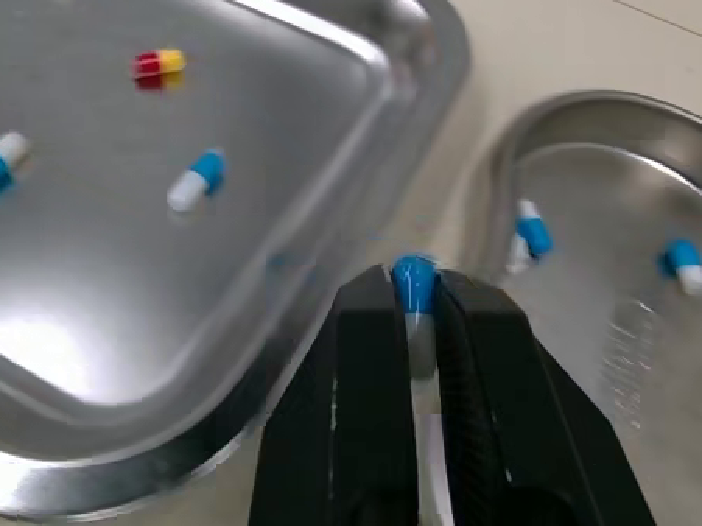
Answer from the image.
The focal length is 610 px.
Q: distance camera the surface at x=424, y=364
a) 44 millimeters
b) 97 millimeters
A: b
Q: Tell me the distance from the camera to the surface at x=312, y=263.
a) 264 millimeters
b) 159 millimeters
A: b
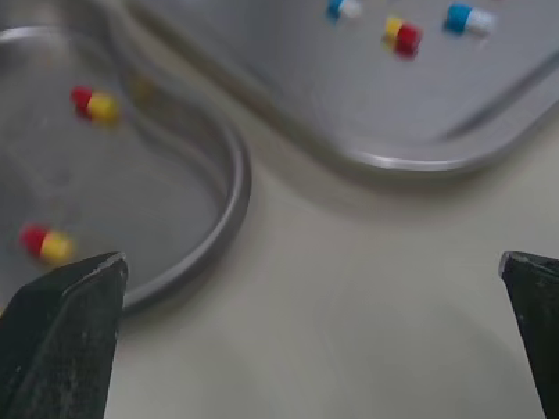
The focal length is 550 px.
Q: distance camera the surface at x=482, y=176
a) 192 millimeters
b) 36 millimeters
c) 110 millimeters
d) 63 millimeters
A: a
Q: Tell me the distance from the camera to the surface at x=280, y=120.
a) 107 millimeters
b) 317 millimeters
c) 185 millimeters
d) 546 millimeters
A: c
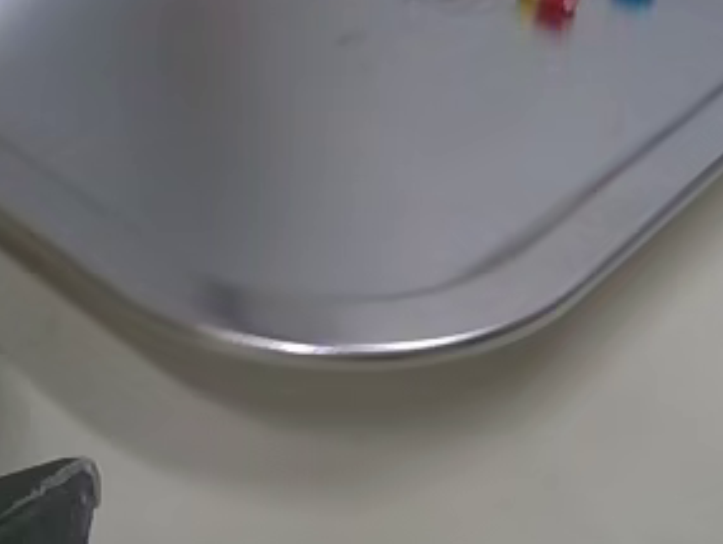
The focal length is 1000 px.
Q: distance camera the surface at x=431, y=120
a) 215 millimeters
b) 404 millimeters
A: a
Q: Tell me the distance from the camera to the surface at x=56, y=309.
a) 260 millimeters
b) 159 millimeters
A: b
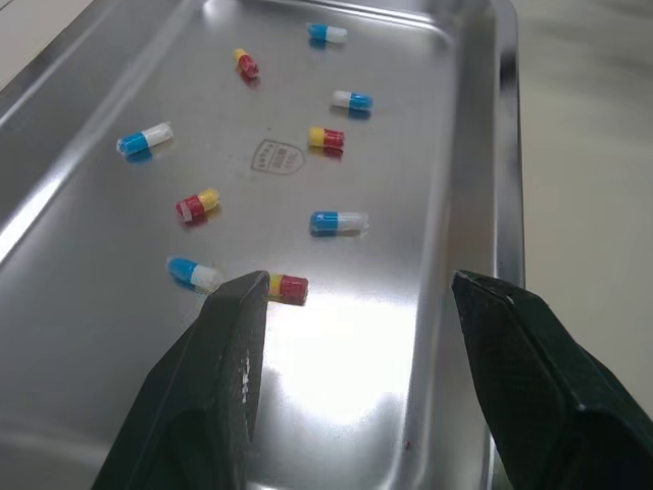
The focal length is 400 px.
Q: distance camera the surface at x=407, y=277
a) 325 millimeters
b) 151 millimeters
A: b
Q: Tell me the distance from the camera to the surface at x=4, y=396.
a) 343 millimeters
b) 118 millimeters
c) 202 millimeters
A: b
